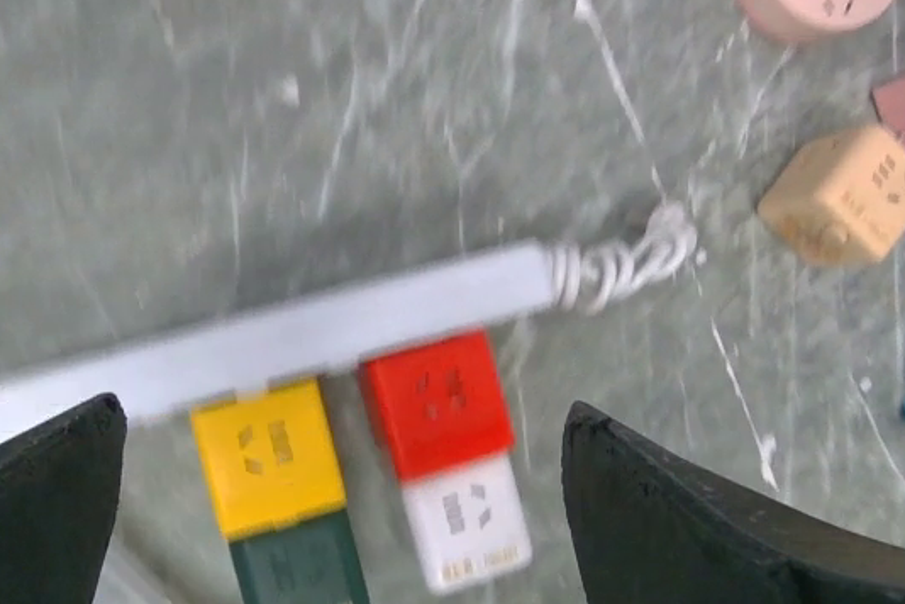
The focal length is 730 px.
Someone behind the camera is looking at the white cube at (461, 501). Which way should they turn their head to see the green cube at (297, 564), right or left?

left

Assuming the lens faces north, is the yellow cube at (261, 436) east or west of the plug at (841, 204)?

west

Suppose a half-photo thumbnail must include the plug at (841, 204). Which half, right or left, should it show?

right

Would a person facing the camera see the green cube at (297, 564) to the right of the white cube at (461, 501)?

yes

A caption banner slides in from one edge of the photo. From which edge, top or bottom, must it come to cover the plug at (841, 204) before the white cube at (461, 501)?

top

